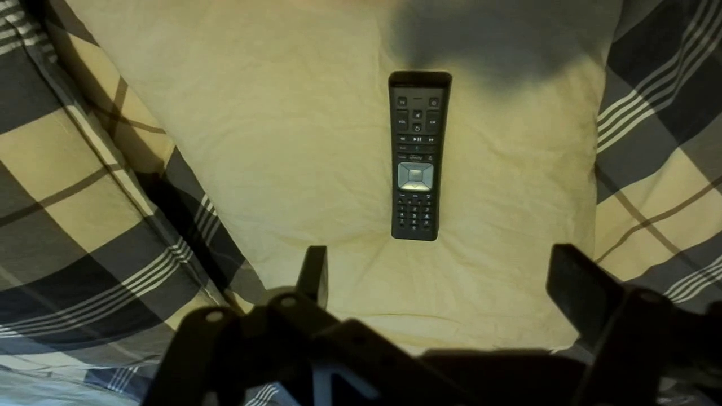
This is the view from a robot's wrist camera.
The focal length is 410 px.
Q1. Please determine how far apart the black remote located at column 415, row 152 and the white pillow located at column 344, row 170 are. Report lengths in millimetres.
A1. 83 mm

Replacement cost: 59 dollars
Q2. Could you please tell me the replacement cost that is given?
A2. The replacement cost is 59 dollars.

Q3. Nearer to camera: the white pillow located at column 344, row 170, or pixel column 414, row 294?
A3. the white pillow located at column 344, row 170

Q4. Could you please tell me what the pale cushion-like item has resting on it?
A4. A black remote control is on the pillow.

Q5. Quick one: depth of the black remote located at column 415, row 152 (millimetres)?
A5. 365 mm

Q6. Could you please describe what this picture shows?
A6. A black gripper is positioned near a dark remote control lying on a pale yellowish pillow, with plaid fabric around it.

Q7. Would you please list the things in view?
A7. Remote control, pillow, plaid bedding, black gripper

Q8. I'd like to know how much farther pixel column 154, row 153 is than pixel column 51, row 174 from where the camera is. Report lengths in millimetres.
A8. 104 mm

